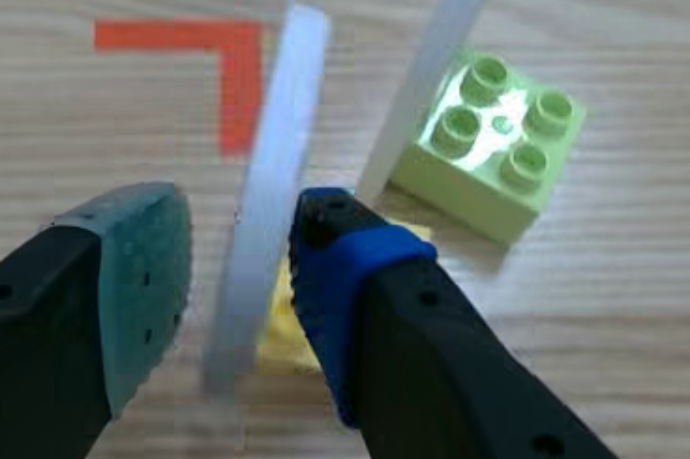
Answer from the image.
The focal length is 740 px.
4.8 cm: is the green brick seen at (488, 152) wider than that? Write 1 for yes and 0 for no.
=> 0
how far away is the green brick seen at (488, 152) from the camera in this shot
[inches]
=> About 6.3 in.
